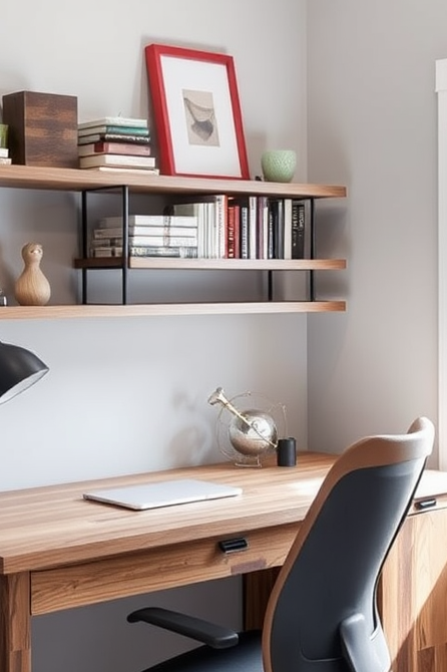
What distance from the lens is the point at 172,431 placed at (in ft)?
11.6

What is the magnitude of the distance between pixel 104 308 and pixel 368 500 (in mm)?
1022

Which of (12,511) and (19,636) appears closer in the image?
(19,636)

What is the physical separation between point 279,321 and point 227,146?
1.95ft

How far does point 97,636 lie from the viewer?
10.9 feet

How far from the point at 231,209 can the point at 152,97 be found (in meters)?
0.39

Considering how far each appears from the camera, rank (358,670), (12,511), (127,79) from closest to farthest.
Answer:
1. (358,670)
2. (12,511)
3. (127,79)

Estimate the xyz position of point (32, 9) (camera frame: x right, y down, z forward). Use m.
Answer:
(-0.49, -0.84, 3.19)

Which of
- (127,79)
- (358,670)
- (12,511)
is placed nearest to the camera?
(358,670)

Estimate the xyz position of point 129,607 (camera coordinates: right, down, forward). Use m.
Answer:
(-0.26, 0.76, 3.42)

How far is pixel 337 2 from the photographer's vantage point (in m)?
3.80

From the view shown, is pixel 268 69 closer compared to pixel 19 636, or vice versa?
pixel 19 636

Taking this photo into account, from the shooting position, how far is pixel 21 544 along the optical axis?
8.06ft

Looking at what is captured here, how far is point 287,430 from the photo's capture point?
12.7 feet

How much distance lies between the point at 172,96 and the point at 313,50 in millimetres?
628

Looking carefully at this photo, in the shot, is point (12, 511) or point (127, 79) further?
point (127, 79)

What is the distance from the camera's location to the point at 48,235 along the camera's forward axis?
10.6 ft

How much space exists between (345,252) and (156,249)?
2.65ft

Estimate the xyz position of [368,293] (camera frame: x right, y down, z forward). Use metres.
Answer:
(0.44, -0.13, 3.73)

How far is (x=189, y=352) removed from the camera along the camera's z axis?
359cm

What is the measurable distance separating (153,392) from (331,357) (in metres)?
0.65

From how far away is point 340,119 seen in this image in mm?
3797

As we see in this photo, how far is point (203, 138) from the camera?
3531 millimetres
